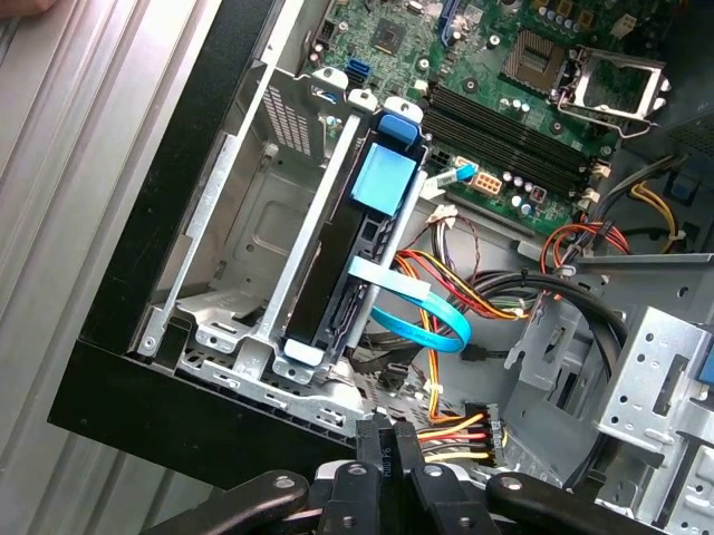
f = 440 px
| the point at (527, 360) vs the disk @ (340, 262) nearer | the disk @ (340, 262) |
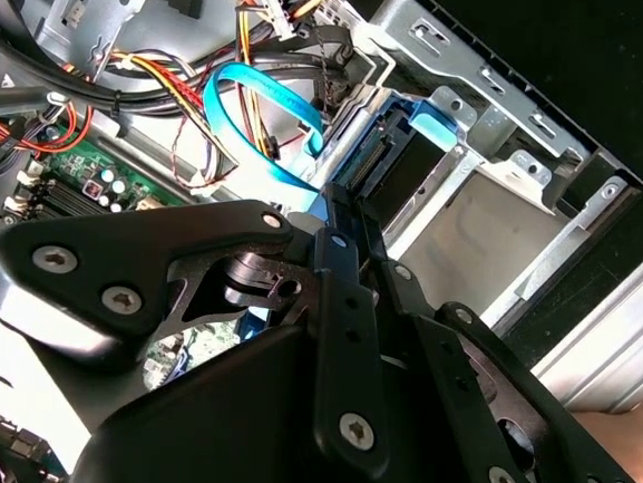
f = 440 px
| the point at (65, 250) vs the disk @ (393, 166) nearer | the point at (65, 250) |
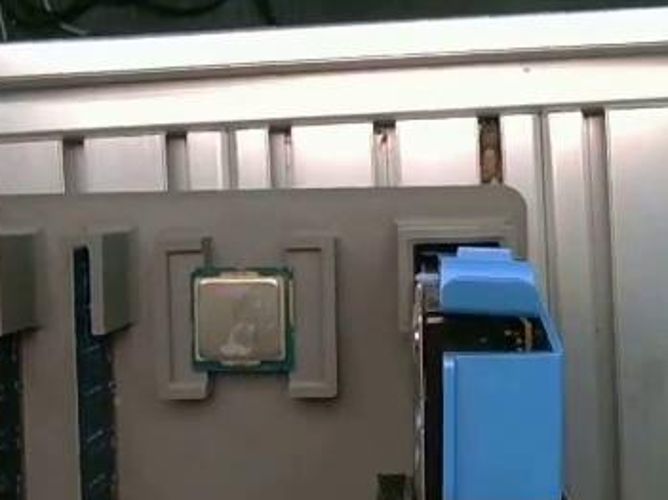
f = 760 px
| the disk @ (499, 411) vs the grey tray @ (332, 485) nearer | the disk |
